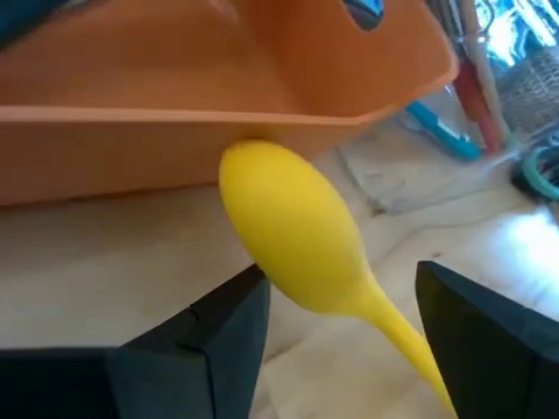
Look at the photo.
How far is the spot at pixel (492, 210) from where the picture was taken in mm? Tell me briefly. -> Roughly 292 millimeters.
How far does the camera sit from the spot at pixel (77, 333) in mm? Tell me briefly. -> Maybe 100 millimeters.
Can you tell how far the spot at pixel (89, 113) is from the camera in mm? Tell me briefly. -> Estimated at 74 millimeters.
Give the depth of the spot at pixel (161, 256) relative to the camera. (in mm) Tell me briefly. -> Close to 123 millimeters.
